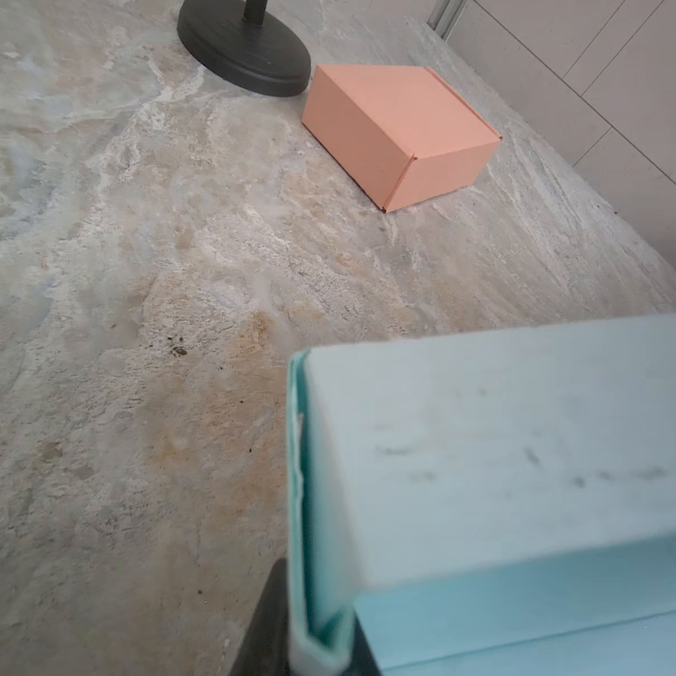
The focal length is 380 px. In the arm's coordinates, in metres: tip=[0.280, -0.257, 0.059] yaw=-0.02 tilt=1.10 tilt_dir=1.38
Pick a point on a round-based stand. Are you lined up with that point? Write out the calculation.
Round-based stand: at (236, 38)
Going straight down, the gripper lands at: (299, 578)
Gap right in the image ≈ -0.045 m
Gap up in the image ≈ 0.357 m
Image right, in the arm's axes = (cos(yaw), sin(yaw)) = (cos(-0.02), sin(-0.02)) = (1.000, -0.020)
Image up, in the arm's axes = (-sin(yaw), cos(yaw)) = (0.020, 1.000)
Move = gap right × image right + gap up × image up = -0.045 × (1.000, -0.020) + 0.357 × (0.020, 1.000) = (-0.038, 0.358) m
New position = tip + move = (0.280, -0.257) + (-0.038, 0.358) = (0.242, 0.101) m
Distance to move = √((-0.038)² + 0.358²) = 0.360 m
Lined up (within 0.02 m)? 0.360 ≥ 0.02, so no
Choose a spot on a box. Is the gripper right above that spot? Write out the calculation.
Box: at (397, 128)
Going straight down, the gripper lands at: (299, 578)
Gap right in the image ≈ 0.076 m
Gap up in the image ≈ 0.269 m
Image right, in the arm's axes = (cos(yaw), sin(yaw)) = (cos(-0.02), sin(-0.02)) = (1.000, -0.020)
Image up, in the arm's axes = (-sin(yaw), cos(yaw)) = (0.020, 1.000)
Move = gap right × image right + gap up × image up = 0.076 × (1.000, -0.020) + 0.269 × (0.020, 1.000) = (0.081, 0.267) m
New position = tip + move = (0.280, -0.257) + (0.081, 0.267) = (0.361, 0.010) m
Distance to move = √(0.081² + 0.267²) = 0.279 m
Lined up (within 0.02 m)? 0.279 ≥ 0.02, so no
